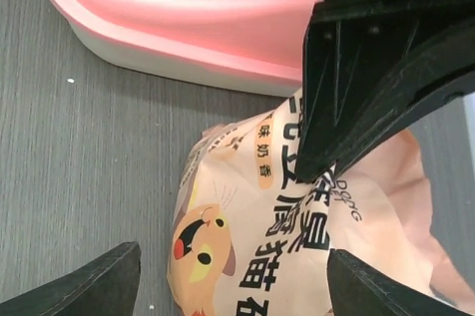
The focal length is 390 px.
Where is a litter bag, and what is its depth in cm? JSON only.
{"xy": [255, 231], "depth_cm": 22.7}
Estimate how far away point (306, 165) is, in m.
0.206
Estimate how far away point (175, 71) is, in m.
0.353
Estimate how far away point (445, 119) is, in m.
0.528
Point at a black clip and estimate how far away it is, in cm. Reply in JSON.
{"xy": [404, 42], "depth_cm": 15.1}
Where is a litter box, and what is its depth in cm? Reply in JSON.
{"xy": [234, 39], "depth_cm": 30.5}
